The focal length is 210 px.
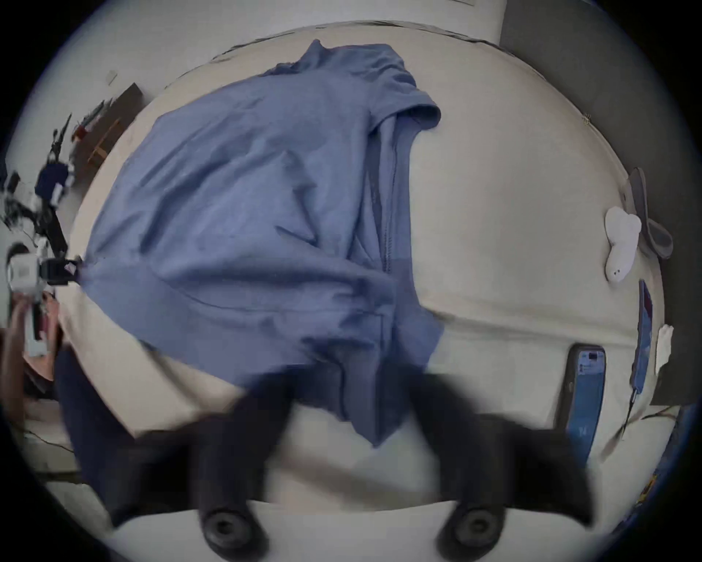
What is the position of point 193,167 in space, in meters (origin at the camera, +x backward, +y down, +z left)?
(-0.160, -0.124, 0.170)

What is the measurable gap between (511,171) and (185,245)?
13.08 inches

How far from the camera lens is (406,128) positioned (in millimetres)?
161

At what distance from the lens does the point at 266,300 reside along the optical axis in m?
0.142

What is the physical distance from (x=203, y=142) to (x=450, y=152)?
270mm

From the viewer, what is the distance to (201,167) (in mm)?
160

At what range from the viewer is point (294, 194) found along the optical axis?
5.89 inches

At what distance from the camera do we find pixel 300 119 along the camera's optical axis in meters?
0.161

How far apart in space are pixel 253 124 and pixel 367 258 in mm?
190

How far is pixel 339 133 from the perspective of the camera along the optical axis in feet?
0.510

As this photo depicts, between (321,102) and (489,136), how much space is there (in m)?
0.189

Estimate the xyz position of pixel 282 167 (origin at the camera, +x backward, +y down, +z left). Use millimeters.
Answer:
(-155, -97, 58)

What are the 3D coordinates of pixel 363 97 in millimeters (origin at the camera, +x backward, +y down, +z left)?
(-164, -195, -14)

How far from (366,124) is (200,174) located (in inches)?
6.92

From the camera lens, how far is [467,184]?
0.497ft

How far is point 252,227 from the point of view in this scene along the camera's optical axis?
149mm

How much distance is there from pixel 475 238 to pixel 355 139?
0.126m

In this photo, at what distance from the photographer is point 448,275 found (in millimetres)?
140
